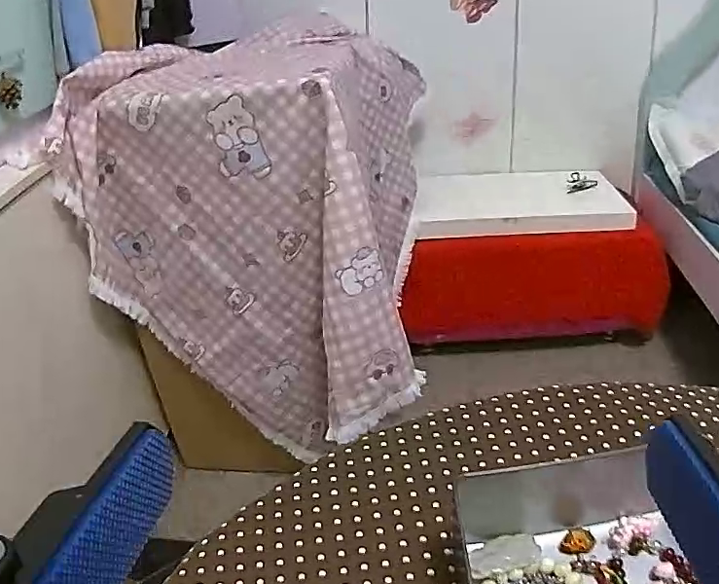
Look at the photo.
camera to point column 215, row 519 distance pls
roughly 1177 mm
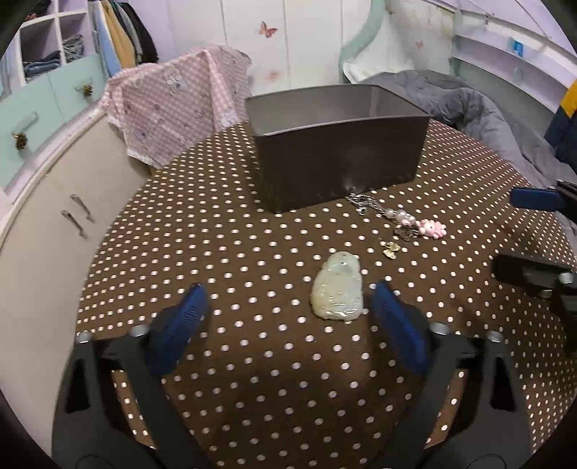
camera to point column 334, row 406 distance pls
roughly 81 mm
